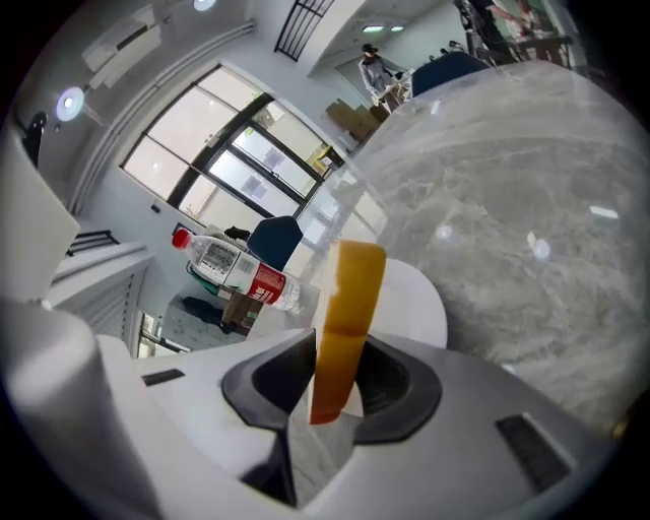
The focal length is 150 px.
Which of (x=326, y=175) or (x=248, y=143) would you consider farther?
(x=326, y=175)

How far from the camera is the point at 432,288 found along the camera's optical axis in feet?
0.351

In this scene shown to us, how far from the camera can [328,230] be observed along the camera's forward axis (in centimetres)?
32.1

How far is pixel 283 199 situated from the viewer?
351.5cm

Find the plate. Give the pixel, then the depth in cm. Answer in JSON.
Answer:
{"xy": [418, 306], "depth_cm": 11.0}

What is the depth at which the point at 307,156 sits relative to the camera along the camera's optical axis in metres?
3.490

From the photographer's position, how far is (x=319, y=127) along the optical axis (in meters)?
3.103

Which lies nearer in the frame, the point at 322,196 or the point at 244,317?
the point at 244,317

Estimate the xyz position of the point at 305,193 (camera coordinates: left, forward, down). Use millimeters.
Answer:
(621, 3719, -1611)

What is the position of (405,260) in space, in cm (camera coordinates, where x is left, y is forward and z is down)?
(-7.9, 15.0, 0.4)

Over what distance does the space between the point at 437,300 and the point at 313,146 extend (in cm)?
448.5

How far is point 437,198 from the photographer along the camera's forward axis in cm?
15.3

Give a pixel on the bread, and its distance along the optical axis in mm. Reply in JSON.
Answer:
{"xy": [346, 306], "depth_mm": 70}

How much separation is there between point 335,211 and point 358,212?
87 millimetres

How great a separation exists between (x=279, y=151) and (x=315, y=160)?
0.929 m

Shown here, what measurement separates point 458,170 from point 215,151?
4.177 metres

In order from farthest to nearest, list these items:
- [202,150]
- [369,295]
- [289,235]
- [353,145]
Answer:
[353,145], [202,150], [289,235], [369,295]

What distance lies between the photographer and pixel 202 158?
241.6 centimetres

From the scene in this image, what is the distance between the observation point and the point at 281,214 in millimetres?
3570
